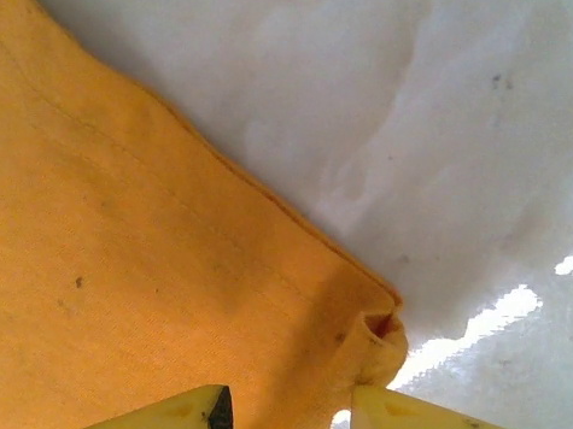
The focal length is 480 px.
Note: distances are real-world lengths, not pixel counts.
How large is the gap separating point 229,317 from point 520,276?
6.6 centimetres

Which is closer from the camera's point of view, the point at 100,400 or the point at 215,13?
the point at 215,13

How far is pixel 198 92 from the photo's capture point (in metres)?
0.10

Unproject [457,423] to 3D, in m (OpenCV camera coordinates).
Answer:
(0.027, 0.032, 0.072)

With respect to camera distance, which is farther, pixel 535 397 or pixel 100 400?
pixel 100 400

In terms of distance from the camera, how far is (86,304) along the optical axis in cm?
12.3

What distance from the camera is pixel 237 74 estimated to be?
0.315 ft

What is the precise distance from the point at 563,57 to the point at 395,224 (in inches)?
1.68

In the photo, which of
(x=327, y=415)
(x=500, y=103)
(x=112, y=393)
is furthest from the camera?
(x=112, y=393)

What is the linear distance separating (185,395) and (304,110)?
0.192 feet

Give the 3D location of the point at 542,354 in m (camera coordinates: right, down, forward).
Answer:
(0.056, 0.031, 0.101)

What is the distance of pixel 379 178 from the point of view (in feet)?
0.32

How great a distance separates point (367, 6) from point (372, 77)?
1.3 centimetres

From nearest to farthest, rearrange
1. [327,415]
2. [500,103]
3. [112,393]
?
1. [500,103]
2. [327,415]
3. [112,393]

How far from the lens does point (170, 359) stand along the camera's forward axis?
0.12 metres

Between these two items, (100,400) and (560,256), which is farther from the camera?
(100,400)

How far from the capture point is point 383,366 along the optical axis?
101mm

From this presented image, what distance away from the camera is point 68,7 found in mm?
99

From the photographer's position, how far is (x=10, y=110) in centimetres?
10.9

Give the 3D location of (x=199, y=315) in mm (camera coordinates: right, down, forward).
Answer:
(-21, 25, 116)

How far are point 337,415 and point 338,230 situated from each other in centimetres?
4.4

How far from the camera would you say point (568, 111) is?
0.281ft

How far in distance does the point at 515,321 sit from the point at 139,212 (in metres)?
0.09
